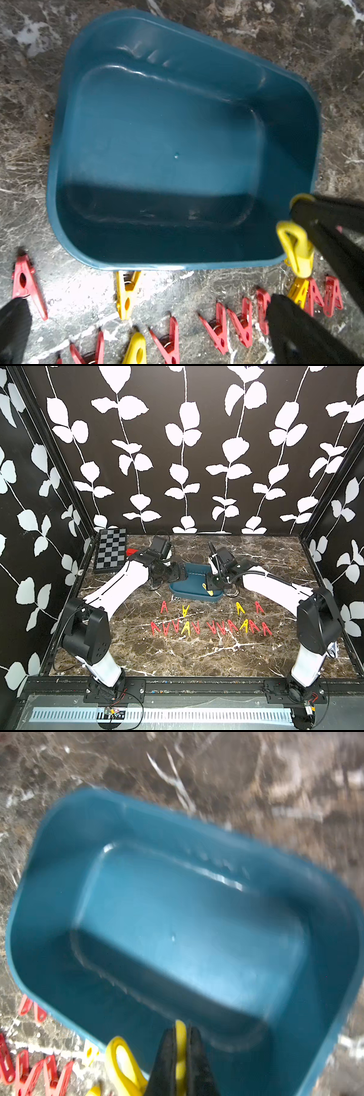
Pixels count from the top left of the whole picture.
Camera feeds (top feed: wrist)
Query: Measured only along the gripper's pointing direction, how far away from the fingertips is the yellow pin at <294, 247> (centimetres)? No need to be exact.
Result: 7 centimetres.
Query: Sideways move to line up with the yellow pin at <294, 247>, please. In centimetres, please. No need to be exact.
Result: Right 11 centimetres.
